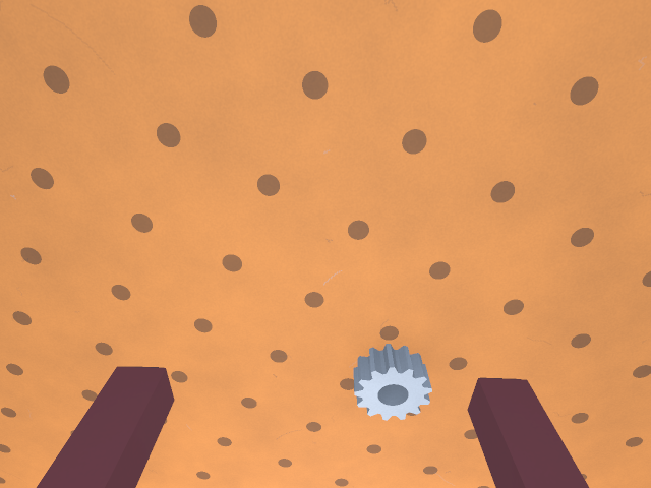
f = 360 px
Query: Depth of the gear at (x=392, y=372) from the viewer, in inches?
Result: 5.8 inches
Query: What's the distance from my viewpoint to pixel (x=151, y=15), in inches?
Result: 4.1 inches
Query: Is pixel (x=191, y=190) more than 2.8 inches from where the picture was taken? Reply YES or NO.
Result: YES
